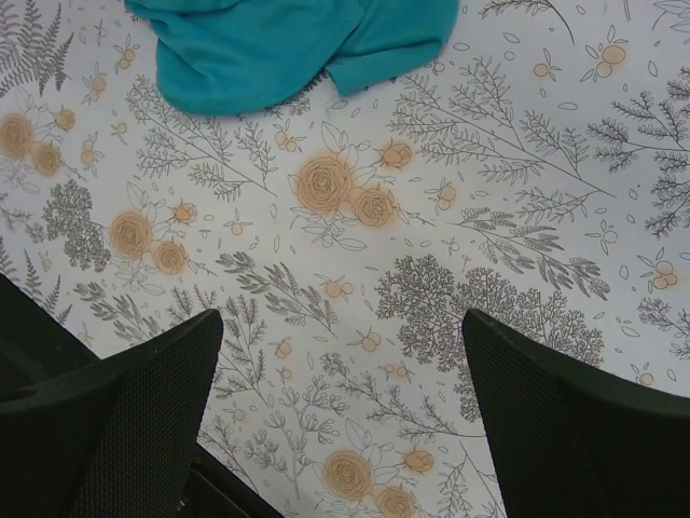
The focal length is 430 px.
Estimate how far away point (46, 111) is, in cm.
36.2
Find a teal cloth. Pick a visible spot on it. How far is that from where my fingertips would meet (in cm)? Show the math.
Where the fingertips would meet: at (341, 318), depth ≈ 14.9 cm
Teal cloth: at (231, 56), depth ≈ 29.2 cm
Forward = object depth − fingertip depth = 29.2 − 14.9 = 14.3 cm
Right of the fingertips ≈ -7.8 cm
Down from the fingertips ≈ -16.3 cm
Straight-line distance = √(forward² + right² + down²) = √(14.3² + (-7.8)² + (-16.3)²) = 23.0 cm
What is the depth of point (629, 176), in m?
0.265
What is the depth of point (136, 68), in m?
0.339
